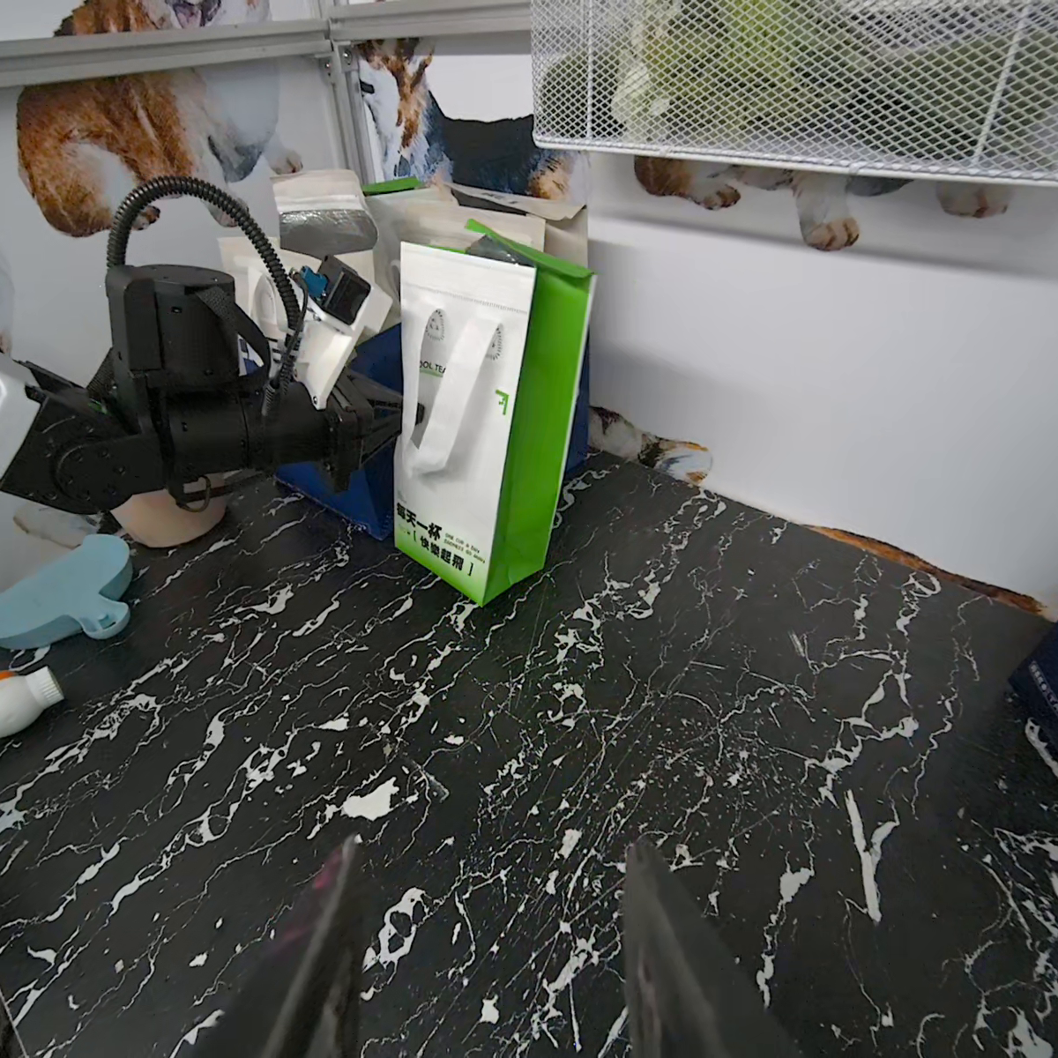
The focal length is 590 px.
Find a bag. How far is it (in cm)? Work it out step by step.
Location: (481, 453)
Edge pixels: (489, 601), (497, 261)
Apparent span = sqrt((497 - 489)^2 + (601 - 261)^2) = 340 px
Real span ≈ 26.3 cm
Depth = focal length * real span / apparent span = 590 * 26.3 / 340 = 45.6 cm
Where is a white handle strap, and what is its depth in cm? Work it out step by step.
Location: (476, 336)
Edge pixels: (422, 473), (485, 313)
Apparent span = sqrt((485 - 422)^2 + (473 - 313)^2) = 172 px
Real span ≈ 12.9 cm
Depth = focal length * real span / apparent span = 590 * 12.9 / 172 = 44.2 cm
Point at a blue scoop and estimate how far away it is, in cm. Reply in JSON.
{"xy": [58, 604], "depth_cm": 56.9}
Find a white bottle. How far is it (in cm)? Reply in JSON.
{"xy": [5, 707], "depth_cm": 47.8}
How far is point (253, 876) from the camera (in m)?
0.399
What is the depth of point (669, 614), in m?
0.544
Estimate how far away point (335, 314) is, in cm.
40.1
